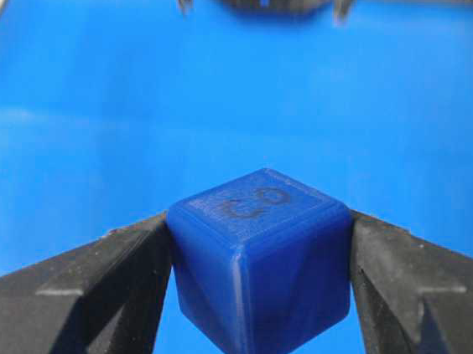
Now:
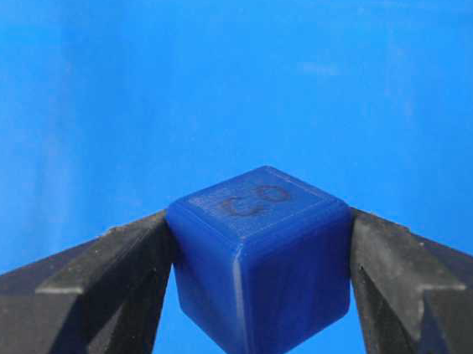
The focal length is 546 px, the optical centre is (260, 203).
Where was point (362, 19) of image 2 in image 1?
[314, 149]
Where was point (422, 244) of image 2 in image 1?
on the gripper
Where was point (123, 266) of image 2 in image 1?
on the gripper
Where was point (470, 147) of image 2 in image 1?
hidden
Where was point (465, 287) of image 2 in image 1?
on the gripper
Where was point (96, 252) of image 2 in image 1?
on the gripper
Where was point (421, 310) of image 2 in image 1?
on the gripper
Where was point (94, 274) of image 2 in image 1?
on the gripper
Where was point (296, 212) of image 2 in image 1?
moved
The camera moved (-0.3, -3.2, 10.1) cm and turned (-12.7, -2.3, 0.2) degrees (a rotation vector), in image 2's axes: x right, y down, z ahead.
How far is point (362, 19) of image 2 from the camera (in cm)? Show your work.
In image 1: (314, 149)
Lens distortion: small
Corrected for the turn = (314, 149) rotated by (12.7, 2.3, -0.2) degrees = (339, 21)
Parallax in x = 339 - 362 = -23 px
Pixels from centre = 339 - 260 = 79 px
Depth = (focal length × move right - pixels from centre × move ahead) / parallax = (546 × (-0.3) - 79 × 10.1) / (-23) = (-163.8 - 797.9) / (-23) = -961.7 / (-23) = 41.8 cm
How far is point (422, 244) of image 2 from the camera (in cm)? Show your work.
In image 1: it moves with the camera, so can't triangulate
Estimated depth ≈ 11.7 cm
